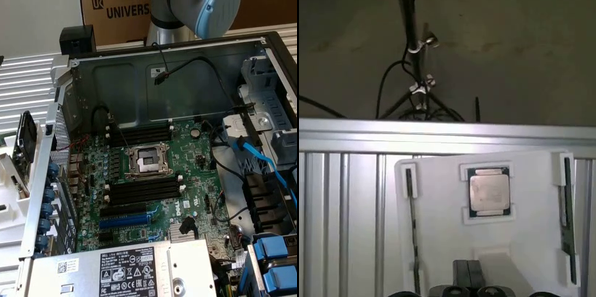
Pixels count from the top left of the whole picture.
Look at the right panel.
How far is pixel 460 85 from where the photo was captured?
1.19 metres

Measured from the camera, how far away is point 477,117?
3.844 ft

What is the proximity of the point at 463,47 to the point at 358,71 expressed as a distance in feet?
1.44

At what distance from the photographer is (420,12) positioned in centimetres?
120.0

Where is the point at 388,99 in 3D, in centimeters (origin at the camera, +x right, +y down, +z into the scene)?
(-23.8, -19.6, 115.8)

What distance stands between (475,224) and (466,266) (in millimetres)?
174

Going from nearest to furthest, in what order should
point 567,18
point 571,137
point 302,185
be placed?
point 302,185
point 571,137
point 567,18

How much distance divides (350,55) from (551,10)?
86.6 centimetres

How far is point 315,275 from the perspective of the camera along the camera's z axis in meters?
0.30

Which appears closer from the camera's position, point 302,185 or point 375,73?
point 302,185

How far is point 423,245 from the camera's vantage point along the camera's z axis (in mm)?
306

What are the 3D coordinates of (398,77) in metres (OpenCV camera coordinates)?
(-0.195, -0.286, 1.169)

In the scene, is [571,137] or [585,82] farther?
[585,82]

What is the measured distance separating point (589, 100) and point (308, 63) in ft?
3.83

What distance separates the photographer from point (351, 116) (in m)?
1.14

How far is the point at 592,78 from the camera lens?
123.4 centimetres

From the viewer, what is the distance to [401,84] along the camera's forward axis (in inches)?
45.94
